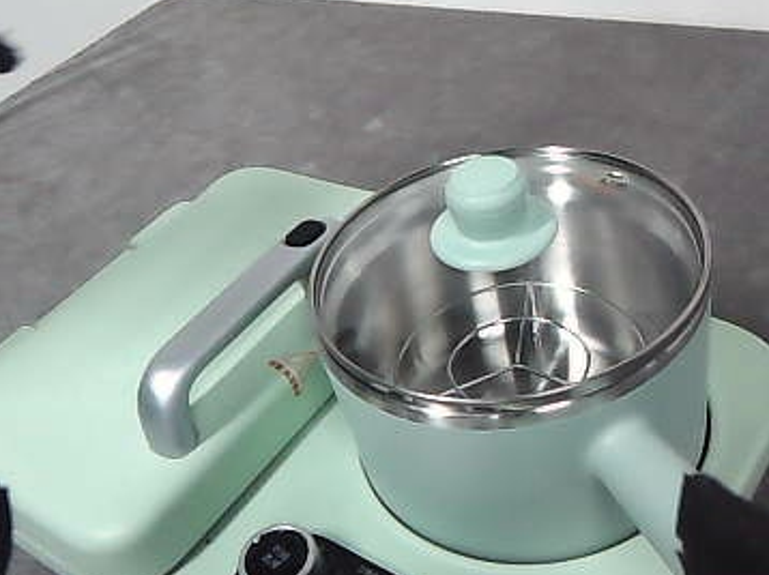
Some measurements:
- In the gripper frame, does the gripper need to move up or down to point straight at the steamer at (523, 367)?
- down
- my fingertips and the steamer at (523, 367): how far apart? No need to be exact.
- 28 centimeters
